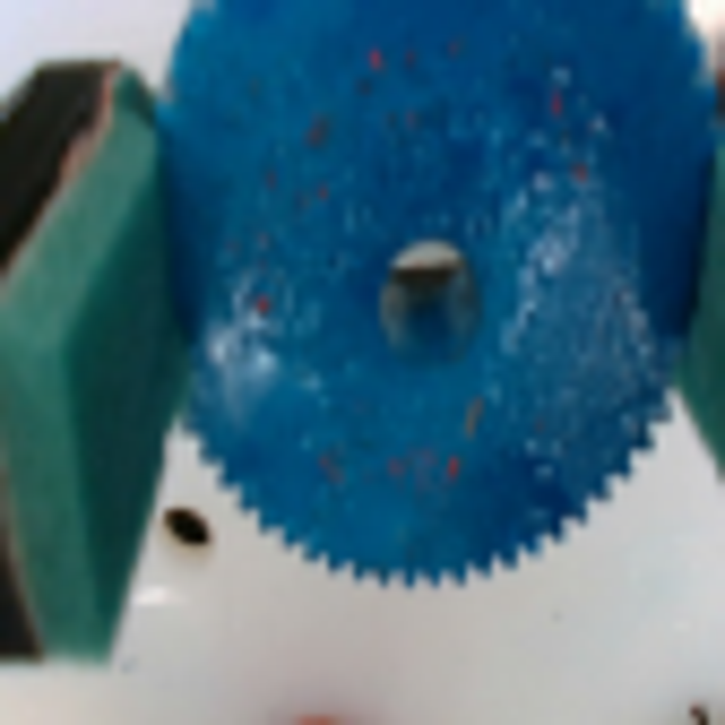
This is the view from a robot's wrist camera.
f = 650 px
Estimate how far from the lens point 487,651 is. Roughly 12.7 in
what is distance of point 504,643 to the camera Roughly 12.7 in
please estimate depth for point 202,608 Roughly 12.5 in
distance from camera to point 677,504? Roughly 11.8 in
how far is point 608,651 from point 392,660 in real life Roughly 4.7 in
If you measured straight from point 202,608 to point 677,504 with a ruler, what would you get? Roughly 9.8 in
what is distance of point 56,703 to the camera Roughly 13.4 in
